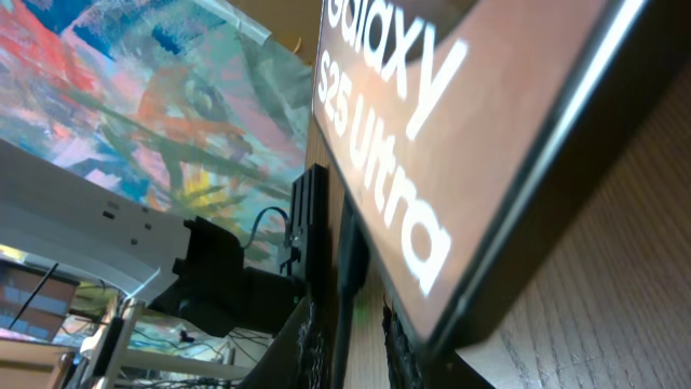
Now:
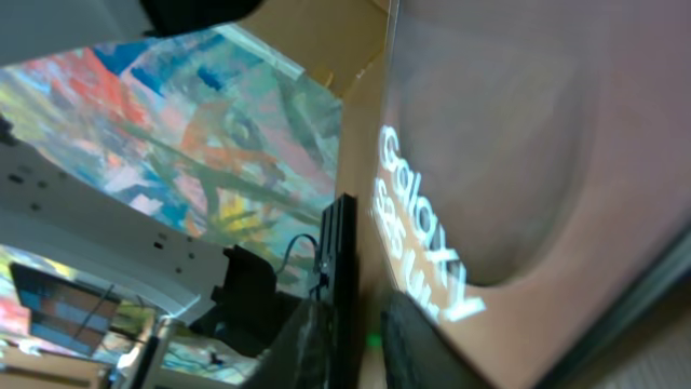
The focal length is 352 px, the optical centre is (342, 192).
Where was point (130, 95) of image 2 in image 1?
[75, 58]
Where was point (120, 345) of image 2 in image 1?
[83, 328]
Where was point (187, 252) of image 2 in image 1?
[142, 222]
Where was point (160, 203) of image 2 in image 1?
[118, 179]
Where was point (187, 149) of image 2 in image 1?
[144, 120]
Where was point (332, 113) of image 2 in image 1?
[301, 82]
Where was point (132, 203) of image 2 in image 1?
[86, 178]
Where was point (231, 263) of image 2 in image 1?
[193, 234]
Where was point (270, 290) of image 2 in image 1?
[238, 263]
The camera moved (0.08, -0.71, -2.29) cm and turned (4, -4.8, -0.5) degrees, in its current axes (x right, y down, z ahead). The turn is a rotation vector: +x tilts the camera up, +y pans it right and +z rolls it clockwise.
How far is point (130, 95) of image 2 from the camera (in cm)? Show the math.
Same point in image 1: (75, 58)
Lens distortion: small
Without the rotation = (75, 58) rotated by (-4, 4.8, 0.5) degrees = (125, 90)
Parallax in x = 125 - 130 = -5 px, too small to triangulate
Depth ≈ 87.7 cm
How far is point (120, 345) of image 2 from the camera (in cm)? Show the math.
Same point in image 1: (83, 328)
Lens distortion: small
Without the rotation = (83, 328) rotated by (-4, 4.8, 0.5) degrees = (118, 346)
Parallax in x = 118 - 120 = -2 px, too small to triangulate
Depth ≈ 210.9 cm
